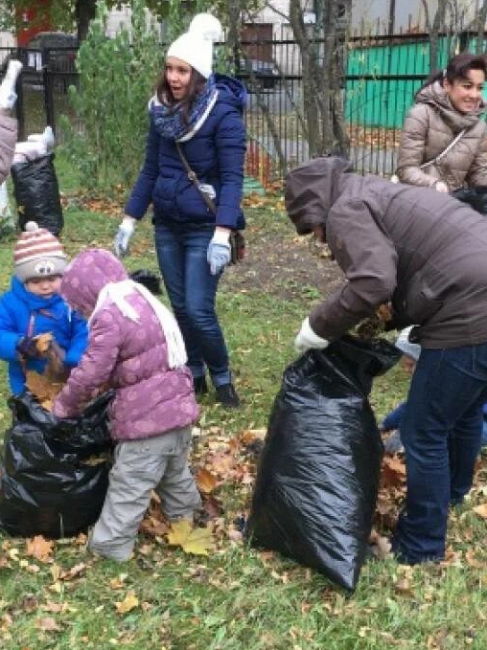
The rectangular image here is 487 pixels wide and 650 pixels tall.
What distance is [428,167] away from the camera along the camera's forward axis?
15.9 ft

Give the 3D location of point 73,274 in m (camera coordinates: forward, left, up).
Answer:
(3.11, 0.57, 0.17)

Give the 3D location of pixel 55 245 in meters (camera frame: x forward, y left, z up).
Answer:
(3.46, 0.70, 0.30)

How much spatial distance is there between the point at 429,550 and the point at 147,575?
0.99 metres

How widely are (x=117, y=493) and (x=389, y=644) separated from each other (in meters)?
1.04

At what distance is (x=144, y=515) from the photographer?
3346 millimetres

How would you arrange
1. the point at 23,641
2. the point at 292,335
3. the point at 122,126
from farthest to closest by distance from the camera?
the point at 122,126, the point at 292,335, the point at 23,641

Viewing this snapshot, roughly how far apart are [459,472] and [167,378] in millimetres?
1210

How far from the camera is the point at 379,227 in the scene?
2.90 metres

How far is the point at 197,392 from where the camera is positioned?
187 inches

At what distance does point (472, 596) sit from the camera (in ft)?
9.96

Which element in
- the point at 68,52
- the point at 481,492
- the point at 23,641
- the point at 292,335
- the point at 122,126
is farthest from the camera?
the point at 68,52

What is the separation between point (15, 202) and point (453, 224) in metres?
7.14

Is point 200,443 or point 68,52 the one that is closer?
point 200,443

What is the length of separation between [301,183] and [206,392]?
2070 mm

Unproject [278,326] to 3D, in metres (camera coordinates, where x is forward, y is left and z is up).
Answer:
(6.13, -0.23, -0.02)

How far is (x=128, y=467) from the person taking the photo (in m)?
3.12

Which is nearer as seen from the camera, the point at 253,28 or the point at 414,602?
the point at 414,602

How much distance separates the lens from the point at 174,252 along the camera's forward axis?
4.49 m

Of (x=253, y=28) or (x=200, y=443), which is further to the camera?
(x=253, y=28)

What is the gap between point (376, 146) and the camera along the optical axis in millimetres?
11536

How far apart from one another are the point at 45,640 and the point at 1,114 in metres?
1.75

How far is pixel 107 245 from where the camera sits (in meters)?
8.61
